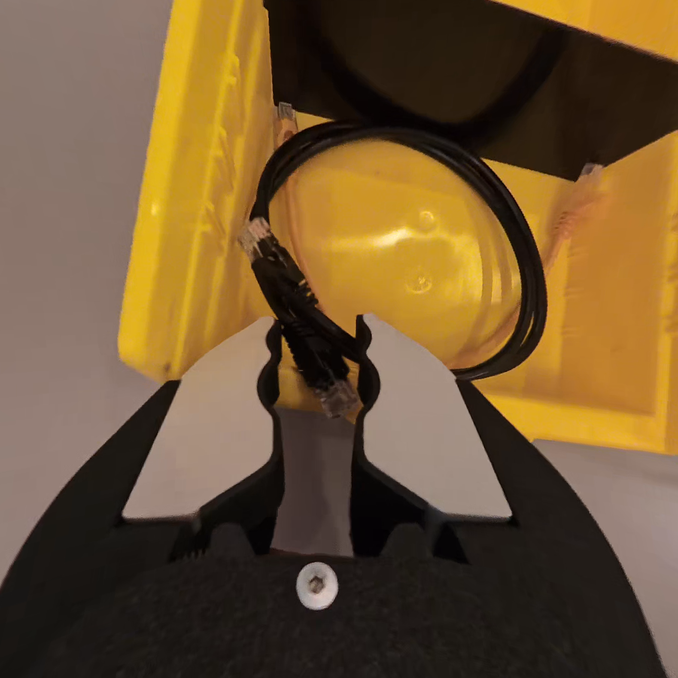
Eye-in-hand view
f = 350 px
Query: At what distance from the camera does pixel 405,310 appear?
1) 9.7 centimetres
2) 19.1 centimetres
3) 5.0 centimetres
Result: 2
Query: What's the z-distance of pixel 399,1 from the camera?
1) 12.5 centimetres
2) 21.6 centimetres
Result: 1
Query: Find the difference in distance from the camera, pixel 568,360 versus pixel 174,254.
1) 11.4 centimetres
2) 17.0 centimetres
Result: 1
